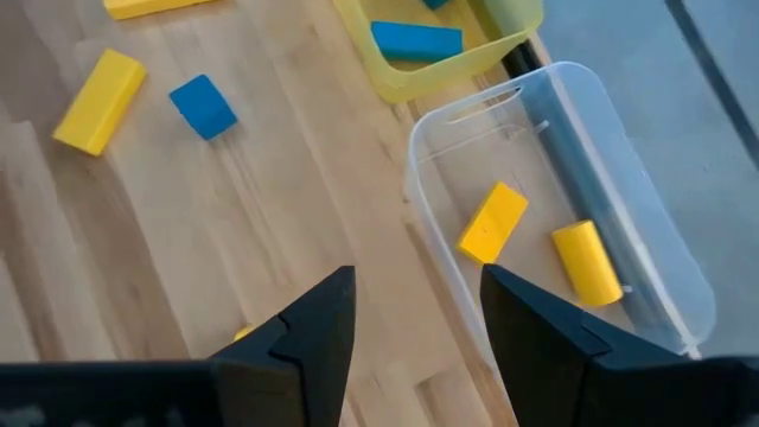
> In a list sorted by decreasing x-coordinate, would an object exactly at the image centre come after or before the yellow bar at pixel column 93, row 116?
Before.
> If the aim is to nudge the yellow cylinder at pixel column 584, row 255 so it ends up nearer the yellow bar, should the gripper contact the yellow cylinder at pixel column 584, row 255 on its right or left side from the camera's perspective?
Right.
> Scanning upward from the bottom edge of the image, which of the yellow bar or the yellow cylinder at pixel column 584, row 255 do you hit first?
The yellow cylinder.
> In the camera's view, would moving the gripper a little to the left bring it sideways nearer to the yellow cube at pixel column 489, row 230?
No.
